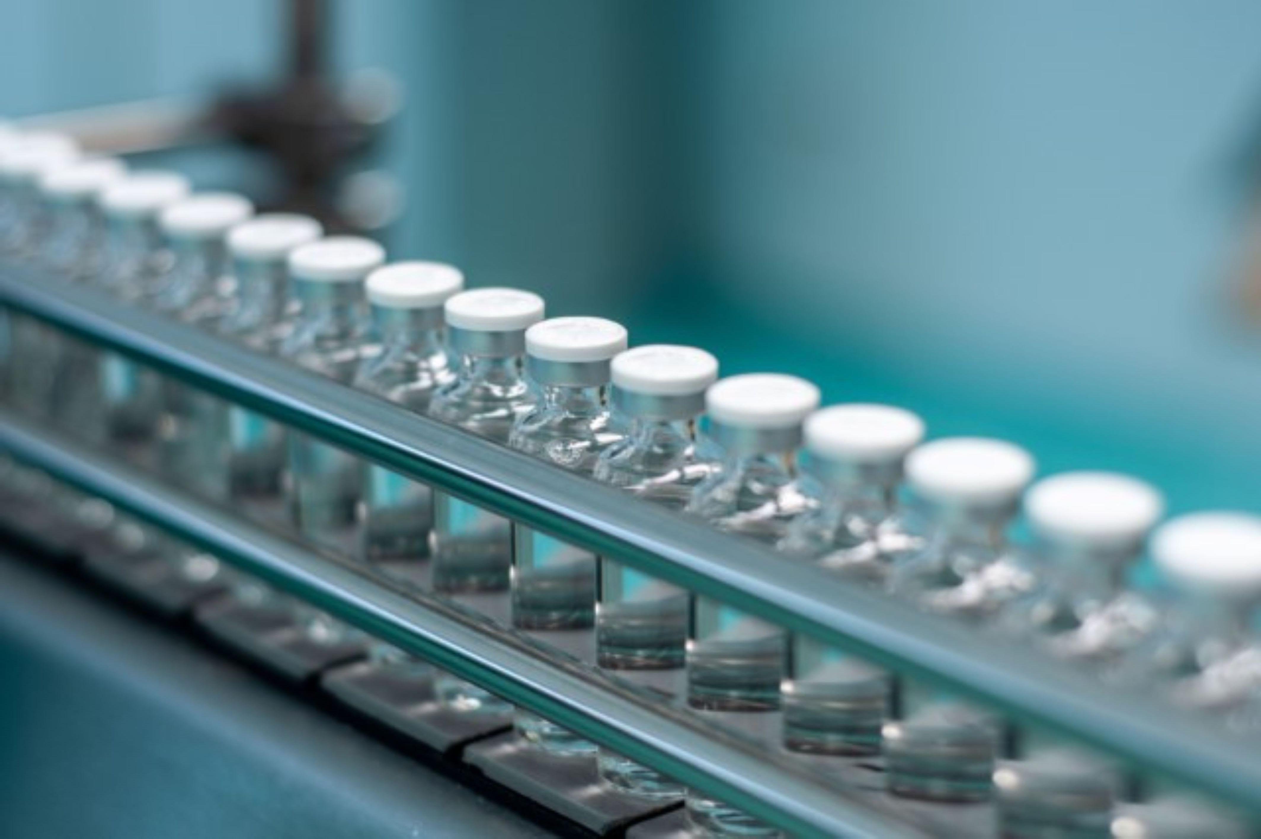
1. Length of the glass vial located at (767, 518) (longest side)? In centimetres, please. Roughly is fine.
6 cm
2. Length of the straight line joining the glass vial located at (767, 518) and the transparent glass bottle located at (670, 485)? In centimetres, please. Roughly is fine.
2 cm
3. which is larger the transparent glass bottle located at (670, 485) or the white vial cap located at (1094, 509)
The transparent glass bottle
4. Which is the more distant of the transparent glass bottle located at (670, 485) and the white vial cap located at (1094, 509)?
The transparent glass bottle
